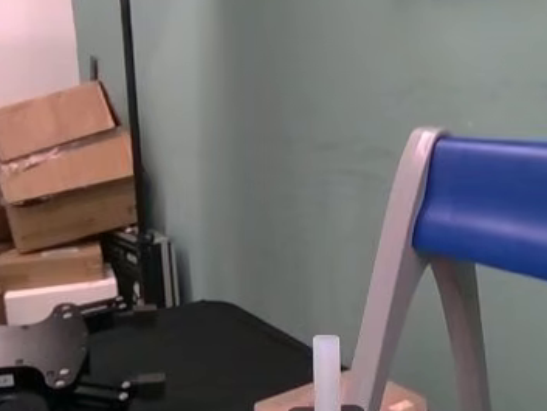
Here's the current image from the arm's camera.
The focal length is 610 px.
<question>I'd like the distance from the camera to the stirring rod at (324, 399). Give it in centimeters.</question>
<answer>15.8 cm, roughly.</answer>
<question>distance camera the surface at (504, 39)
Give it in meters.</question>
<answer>The depth is 0.758 m.</answer>
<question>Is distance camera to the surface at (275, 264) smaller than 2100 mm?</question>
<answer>Yep.</answer>
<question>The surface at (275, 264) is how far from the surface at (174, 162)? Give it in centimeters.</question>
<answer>Around 58.2 cm, point to point.</answer>
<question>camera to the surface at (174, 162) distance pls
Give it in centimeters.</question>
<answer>Roughly 178.1 cm.</answer>
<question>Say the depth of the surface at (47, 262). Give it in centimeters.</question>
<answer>It's 176.8 cm away.</answer>
